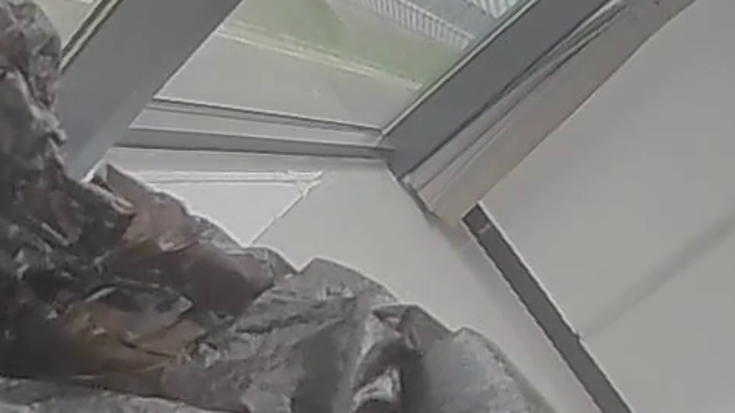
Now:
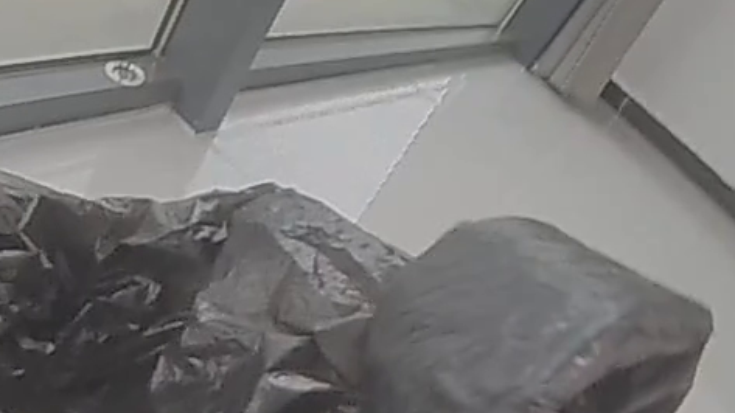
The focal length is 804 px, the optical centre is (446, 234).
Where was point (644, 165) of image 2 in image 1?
[495, 283]
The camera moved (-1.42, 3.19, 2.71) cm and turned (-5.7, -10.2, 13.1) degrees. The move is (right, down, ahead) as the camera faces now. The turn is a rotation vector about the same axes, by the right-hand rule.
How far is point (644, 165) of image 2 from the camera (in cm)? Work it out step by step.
Match in image 1: (495, 283)
Lens distortion: small
Corrected for the turn = (495, 283) rotated by (5.7, 10.2, -13.1) degrees = (642, 174)
Parallax in y = 174 − 165 = 9 px, too small to triangulate
Depth by eye ≈ 263.5 cm
